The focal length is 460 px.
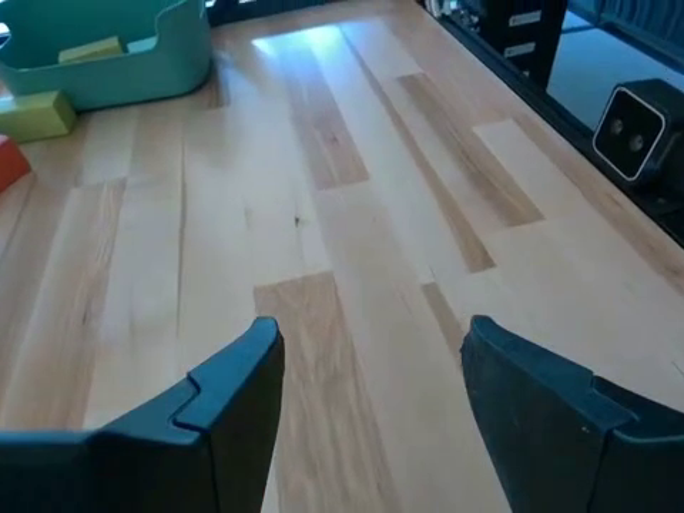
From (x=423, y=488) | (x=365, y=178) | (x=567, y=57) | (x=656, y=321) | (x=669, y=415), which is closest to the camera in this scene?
(x=669, y=415)

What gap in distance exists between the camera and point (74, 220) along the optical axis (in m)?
0.325

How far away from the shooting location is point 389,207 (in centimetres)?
30.3

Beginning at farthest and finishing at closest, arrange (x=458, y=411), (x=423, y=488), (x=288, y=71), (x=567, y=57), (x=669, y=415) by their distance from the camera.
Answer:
(x=567, y=57) → (x=288, y=71) → (x=458, y=411) → (x=423, y=488) → (x=669, y=415)

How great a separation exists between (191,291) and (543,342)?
0.627ft

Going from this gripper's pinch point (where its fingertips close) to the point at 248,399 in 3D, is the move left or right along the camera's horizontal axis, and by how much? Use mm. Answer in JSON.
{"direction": "left", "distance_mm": 22}

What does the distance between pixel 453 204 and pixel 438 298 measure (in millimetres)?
79

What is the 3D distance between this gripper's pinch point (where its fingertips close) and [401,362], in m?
0.119

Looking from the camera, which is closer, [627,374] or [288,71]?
[627,374]

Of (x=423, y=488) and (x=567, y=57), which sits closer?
(x=423, y=488)

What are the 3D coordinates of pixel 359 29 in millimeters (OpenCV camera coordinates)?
(20, -253, 515)

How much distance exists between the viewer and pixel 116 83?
0.417 m

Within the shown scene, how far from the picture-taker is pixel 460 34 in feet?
1.565

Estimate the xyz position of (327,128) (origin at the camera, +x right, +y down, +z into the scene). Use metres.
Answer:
(-0.012, -0.104, 0.377)

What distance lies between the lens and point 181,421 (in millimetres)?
59

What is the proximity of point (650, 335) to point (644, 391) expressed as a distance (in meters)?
0.032

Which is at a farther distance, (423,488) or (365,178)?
(365,178)

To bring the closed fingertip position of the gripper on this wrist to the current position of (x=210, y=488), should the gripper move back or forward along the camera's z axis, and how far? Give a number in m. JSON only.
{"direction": "back", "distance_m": 0.052}

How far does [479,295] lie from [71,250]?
261mm

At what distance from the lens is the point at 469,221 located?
0.286m

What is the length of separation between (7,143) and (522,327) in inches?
15.62

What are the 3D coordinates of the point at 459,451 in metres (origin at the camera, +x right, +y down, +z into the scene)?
(0.049, 0.081, 0.191)

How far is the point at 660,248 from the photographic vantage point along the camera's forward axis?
0.258 meters

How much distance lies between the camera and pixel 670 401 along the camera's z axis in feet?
0.652

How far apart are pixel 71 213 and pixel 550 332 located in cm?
32.6

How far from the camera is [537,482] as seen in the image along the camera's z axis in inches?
2.94

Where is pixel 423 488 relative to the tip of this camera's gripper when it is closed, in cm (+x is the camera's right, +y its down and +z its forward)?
(2.6, 7.2, 7.3)
